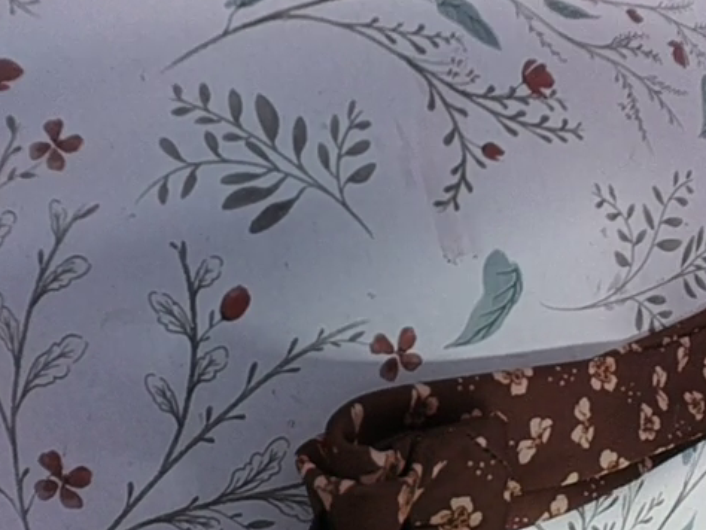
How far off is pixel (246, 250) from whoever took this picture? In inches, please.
About 4.3 inches from the camera.
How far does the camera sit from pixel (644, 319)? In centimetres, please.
Looks like 13.7 centimetres.
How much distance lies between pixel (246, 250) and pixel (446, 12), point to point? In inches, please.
They're about 3.4 inches apart.
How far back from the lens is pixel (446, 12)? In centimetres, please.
12.8 centimetres from the camera.
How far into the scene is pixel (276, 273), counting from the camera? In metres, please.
About 0.111 metres.
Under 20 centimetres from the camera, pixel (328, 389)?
Yes.
